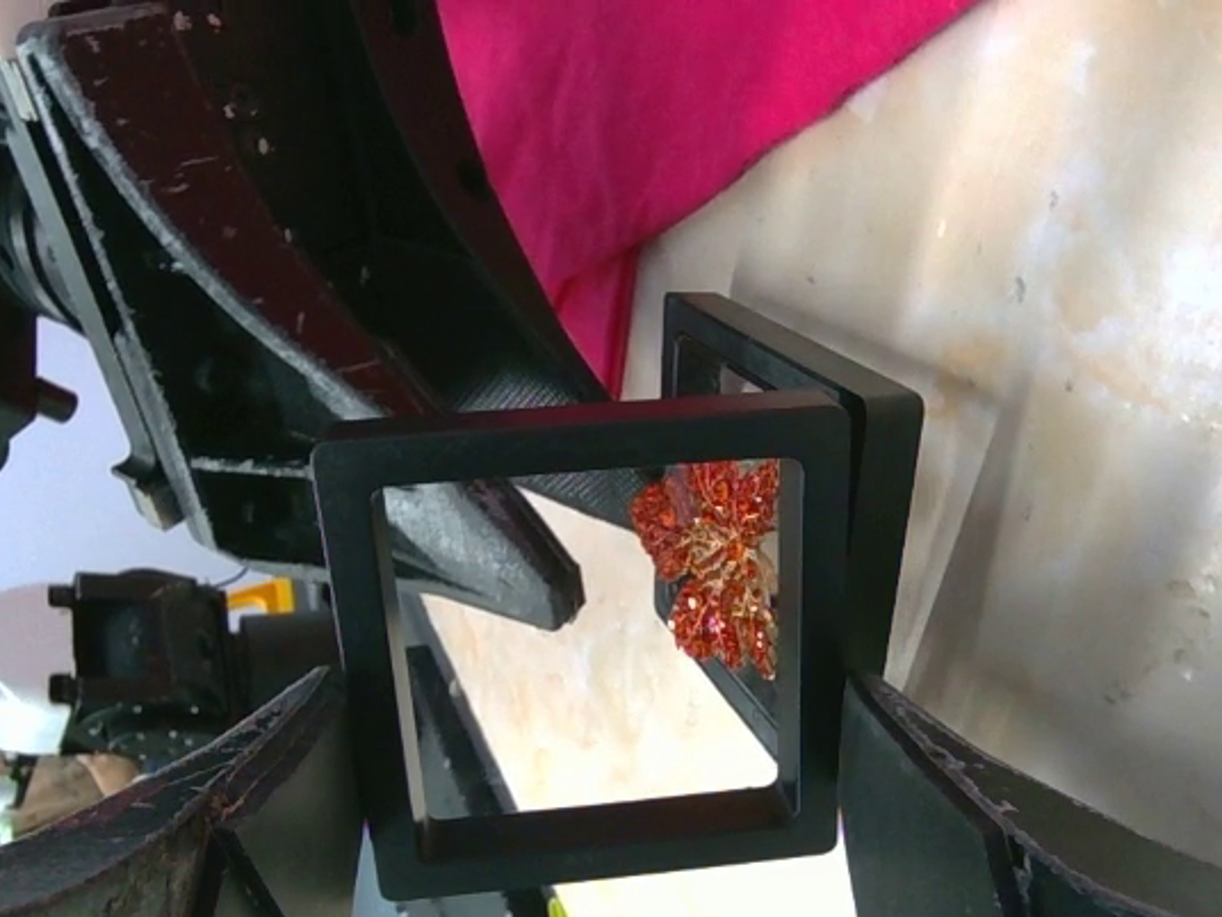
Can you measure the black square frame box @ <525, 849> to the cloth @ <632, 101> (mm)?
I'd say 162 mm.

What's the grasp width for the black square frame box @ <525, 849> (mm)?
Around 67 mm across.

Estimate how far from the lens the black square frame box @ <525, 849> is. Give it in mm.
Roughly 143 mm from the viewpoint.

